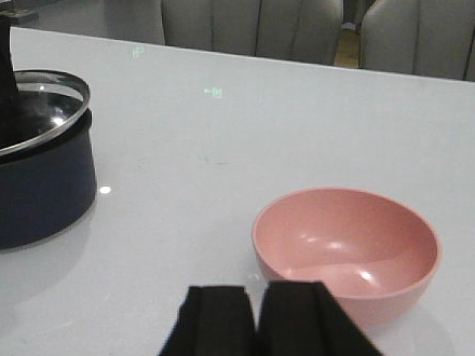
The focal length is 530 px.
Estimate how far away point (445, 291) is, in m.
0.42
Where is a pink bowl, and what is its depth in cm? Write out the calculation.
Position in the image: (353, 240)
Endpoints: (267, 207), (424, 288)
Apparent span = √((424 − 267)² + (288 − 207)²) = 177 px
Actual span ≈ 13.5 cm
Distance from the camera = focal length × actual span / apparent span = 530 × 13.5 / 177 = 40.4 cm
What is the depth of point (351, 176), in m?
0.58
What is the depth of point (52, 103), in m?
0.49
